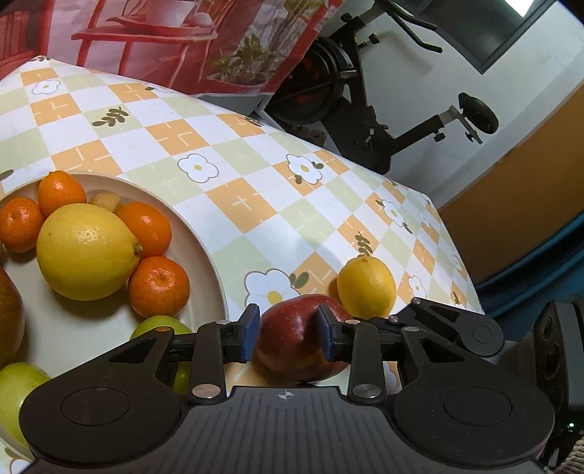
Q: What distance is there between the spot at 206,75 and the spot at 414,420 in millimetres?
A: About 932 mm.
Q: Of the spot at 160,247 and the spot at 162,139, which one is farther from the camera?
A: The spot at 162,139.
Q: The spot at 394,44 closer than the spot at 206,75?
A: Nope.
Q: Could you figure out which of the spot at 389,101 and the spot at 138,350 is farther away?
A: The spot at 389,101.
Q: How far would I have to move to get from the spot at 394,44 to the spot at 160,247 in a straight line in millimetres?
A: About 1423 mm.
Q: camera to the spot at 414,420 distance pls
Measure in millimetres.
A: About 46 mm.
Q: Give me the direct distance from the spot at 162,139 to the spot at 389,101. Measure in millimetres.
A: About 1266 mm.
